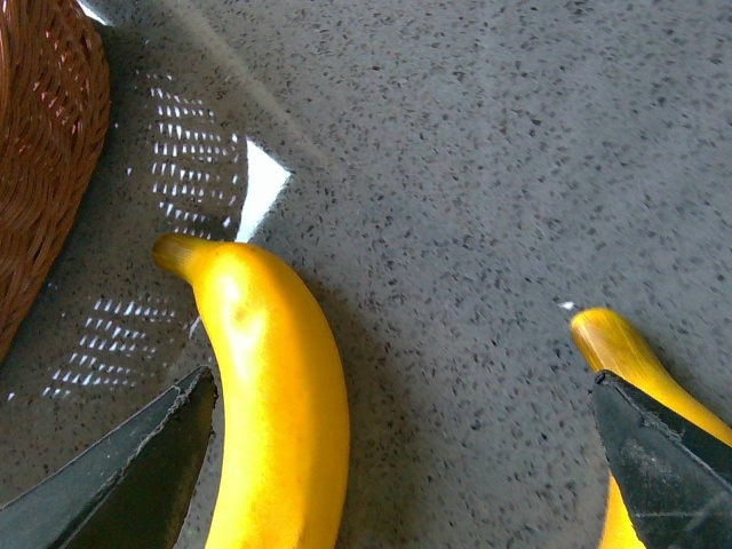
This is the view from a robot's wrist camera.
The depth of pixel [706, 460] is 2.8in.
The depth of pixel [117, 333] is 7.8in.
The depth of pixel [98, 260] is 8.1in.
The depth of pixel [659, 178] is 5.7in.
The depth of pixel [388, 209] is 6.8in.
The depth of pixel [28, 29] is 5.9in.
